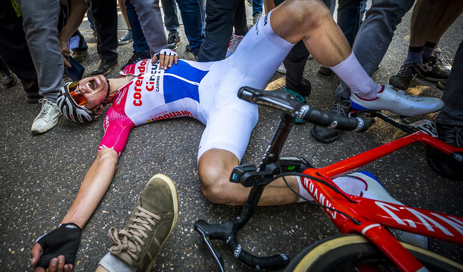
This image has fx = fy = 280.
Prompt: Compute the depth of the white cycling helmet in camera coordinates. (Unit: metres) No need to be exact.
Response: 1.05 m

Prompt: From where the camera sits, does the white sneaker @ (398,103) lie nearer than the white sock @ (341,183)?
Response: Nope

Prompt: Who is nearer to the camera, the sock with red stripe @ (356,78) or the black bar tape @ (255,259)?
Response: The black bar tape

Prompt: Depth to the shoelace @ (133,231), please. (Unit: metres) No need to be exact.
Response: 0.67 m

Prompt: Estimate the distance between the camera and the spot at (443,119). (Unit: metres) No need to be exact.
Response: 0.93 m

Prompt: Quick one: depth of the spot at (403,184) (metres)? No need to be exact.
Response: 0.86 m

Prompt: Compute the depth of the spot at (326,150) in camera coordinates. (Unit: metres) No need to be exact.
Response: 0.98 m

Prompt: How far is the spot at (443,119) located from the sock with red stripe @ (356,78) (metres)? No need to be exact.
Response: 0.37 m

